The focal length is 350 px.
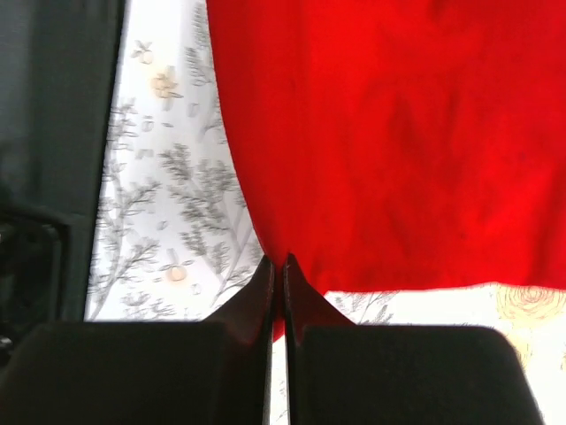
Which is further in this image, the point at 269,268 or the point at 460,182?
the point at 460,182

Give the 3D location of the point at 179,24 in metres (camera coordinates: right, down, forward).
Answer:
(-0.046, -0.085, 0.153)

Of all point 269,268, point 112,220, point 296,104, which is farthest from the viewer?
point 112,220

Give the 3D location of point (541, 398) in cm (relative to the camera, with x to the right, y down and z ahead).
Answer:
(15.7, 11.1, 20.9)

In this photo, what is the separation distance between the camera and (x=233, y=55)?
0.483 ft

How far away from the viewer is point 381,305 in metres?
0.192

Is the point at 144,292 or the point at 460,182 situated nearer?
the point at 460,182

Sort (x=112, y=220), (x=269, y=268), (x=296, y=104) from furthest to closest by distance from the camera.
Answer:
(x=112, y=220) → (x=296, y=104) → (x=269, y=268)

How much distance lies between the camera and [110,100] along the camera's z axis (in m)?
0.163

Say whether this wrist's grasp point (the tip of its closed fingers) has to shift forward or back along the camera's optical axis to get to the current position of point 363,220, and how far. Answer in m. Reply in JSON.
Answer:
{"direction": "forward", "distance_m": 0.025}

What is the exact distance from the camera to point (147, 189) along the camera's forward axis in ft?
0.576

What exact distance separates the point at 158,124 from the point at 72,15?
2.29 inches

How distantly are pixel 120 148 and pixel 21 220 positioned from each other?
0.228ft

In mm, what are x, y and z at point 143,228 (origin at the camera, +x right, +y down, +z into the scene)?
(-73, 7, 182)

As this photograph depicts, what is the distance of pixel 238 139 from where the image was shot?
15.8 cm

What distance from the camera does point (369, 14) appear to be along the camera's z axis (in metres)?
0.148

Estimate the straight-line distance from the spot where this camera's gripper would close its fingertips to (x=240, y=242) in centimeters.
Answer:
4.0

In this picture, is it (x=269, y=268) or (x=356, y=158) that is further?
(x=356, y=158)

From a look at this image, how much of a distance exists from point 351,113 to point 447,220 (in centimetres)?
7.2

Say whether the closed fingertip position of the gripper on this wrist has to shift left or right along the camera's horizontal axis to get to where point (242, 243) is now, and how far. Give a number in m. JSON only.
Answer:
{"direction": "left", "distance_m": 0.020}

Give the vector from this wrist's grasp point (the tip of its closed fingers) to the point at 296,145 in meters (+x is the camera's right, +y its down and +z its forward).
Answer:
(0.008, -0.051, 0.010)

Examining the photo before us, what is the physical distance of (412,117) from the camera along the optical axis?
16.1 cm

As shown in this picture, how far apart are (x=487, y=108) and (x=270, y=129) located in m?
0.102

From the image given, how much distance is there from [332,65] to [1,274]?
0.673 feet

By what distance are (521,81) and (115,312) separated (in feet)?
0.784

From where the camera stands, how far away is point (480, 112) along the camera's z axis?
160mm

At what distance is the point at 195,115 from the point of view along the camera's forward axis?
0.164 meters
